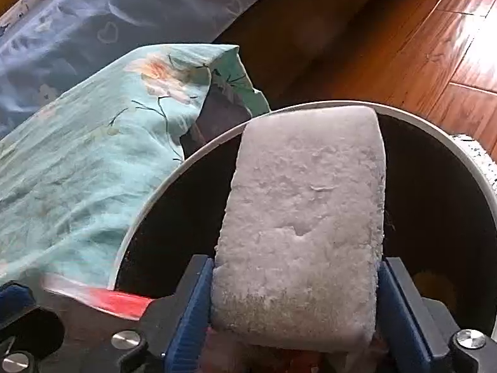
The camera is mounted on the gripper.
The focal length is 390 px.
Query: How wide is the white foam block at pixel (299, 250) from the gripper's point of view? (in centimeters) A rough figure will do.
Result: My estimate is 5 centimeters.
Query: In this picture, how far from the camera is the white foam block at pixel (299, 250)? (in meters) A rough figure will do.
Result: It's about 0.11 meters away.
